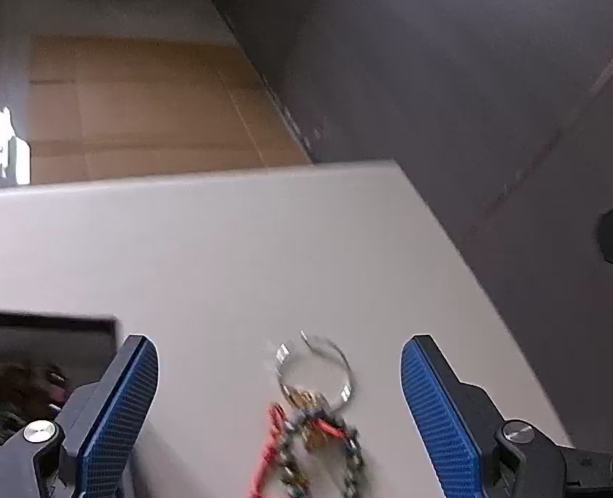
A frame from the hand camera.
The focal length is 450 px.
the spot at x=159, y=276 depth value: 27 cm
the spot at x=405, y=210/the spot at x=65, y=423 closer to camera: the spot at x=65, y=423
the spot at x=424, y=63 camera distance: 81 cm
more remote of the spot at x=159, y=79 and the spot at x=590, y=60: the spot at x=159, y=79
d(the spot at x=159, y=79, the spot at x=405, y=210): 96 cm
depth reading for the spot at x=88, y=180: 83 cm
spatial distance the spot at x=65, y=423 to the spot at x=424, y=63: 89 cm
